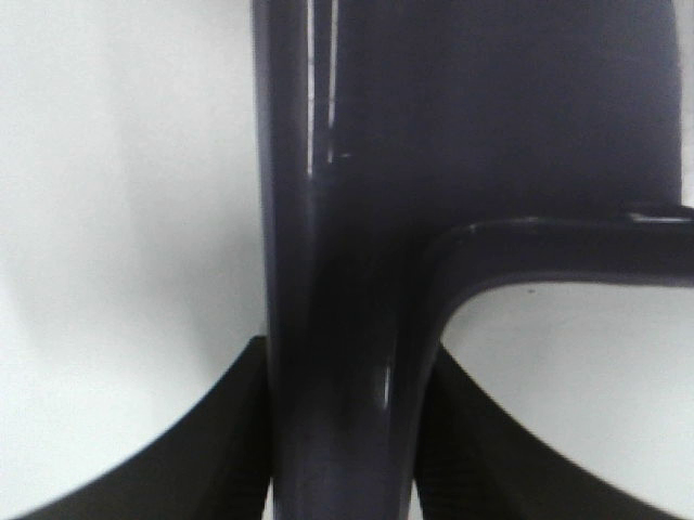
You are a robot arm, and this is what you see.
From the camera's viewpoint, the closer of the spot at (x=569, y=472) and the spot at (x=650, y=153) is the spot at (x=569, y=472).
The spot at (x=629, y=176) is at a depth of 11.0 cm.
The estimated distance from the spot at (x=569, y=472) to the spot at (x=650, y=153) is 6.8 cm.
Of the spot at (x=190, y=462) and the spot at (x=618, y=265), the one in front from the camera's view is the spot at (x=190, y=462).
